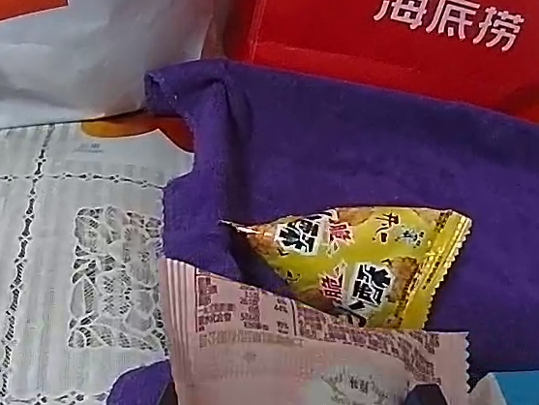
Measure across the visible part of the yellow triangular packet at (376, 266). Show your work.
Actual size ≈ 7.4 cm
Edge pixels: (255, 257), (447, 272)
Apparent size = √((447 - 255)² + (272 - 257)²) = 193 px
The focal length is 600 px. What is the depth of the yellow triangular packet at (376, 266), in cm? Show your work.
Depth = focal length × actual size / apparent size = 600 × 7.4 / 193 = 23.0 cm
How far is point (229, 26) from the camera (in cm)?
39.0
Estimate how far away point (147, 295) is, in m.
0.239
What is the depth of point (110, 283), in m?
0.239
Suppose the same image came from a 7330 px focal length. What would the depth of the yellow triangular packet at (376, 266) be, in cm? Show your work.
Depth = focal length × actual size / apparent size = 7330 × 7.4 / 193 = 281.0 cm
